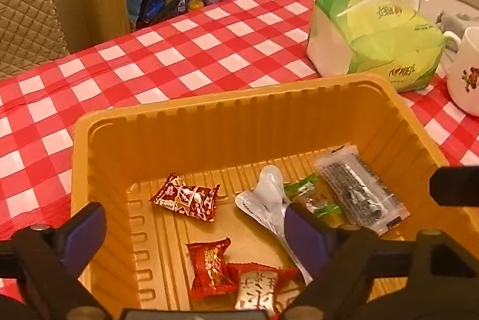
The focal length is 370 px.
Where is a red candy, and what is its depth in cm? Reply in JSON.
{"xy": [187, 198], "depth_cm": 28.9}
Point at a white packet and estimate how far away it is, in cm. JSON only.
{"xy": [267, 196], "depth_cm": 27.3}
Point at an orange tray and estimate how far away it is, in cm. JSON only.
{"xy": [310, 97], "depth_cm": 30.5}
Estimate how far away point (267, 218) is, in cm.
26.8
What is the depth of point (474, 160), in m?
0.312
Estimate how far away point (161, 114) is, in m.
0.290
